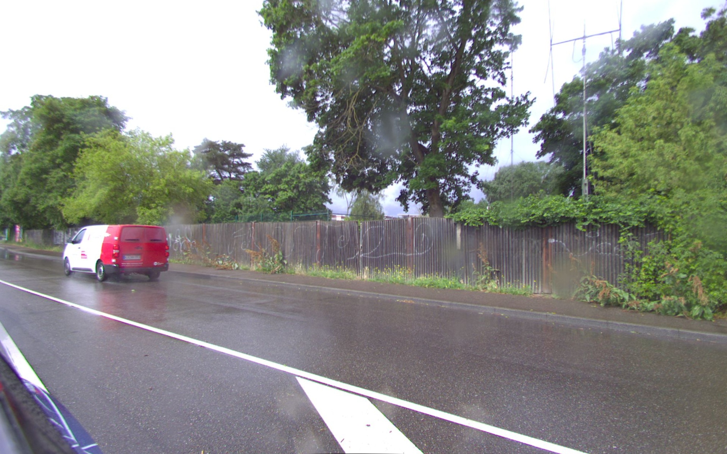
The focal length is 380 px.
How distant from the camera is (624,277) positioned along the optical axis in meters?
8.55

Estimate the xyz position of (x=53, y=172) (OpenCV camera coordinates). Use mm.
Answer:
(-21398, -3646, 26555)

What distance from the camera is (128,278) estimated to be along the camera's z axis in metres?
12.0

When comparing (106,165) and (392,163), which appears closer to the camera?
(392,163)

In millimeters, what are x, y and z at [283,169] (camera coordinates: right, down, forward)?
(-14168, -10423, 71725)

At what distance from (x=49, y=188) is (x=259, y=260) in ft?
69.6

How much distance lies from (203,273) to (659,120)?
52.4ft

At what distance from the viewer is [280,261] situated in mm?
15456

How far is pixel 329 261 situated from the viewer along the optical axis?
14.0 m

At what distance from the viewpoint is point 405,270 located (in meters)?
12.1

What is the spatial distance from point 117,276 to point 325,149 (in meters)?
14.4

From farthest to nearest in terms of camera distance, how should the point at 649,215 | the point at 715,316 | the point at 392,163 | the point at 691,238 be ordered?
the point at 392,163 > the point at 649,215 > the point at 691,238 > the point at 715,316

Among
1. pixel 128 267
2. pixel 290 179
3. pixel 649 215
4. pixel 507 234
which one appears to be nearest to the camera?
pixel 649 215

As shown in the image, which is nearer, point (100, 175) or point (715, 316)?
point (715, 316)

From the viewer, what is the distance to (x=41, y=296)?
356 inches

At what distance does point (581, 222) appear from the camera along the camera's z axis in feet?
29.9

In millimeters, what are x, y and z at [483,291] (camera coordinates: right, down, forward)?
(3412, 1743, 10272)

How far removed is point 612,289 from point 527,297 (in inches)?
77.7

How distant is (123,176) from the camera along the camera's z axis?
23.5 metres

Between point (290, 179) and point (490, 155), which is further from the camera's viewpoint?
point (290, 179)

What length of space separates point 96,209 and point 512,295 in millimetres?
22211

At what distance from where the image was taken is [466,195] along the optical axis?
949 inches

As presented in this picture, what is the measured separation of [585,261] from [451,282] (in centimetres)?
332
